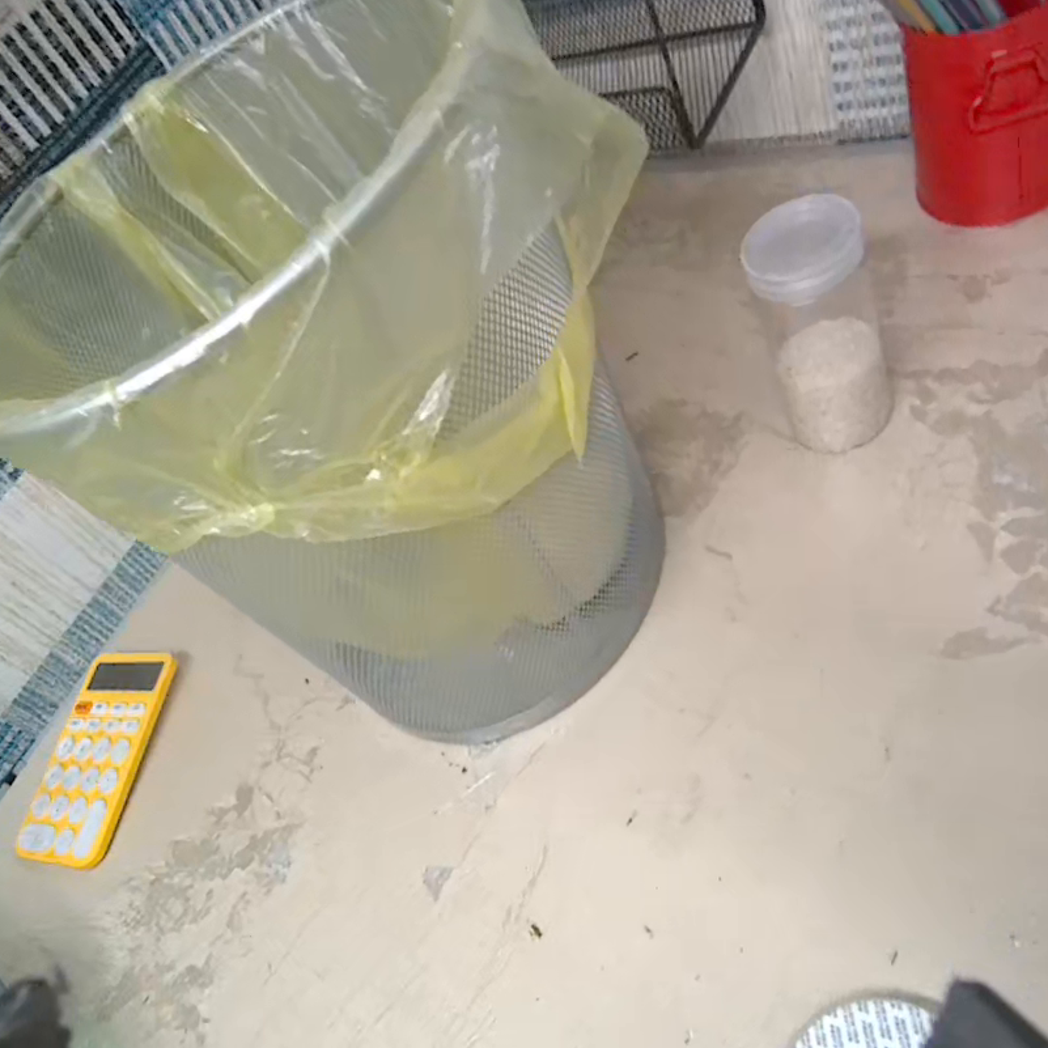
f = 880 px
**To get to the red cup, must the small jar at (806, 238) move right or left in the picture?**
right

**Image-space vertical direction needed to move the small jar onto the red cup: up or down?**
up

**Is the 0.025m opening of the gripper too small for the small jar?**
yes

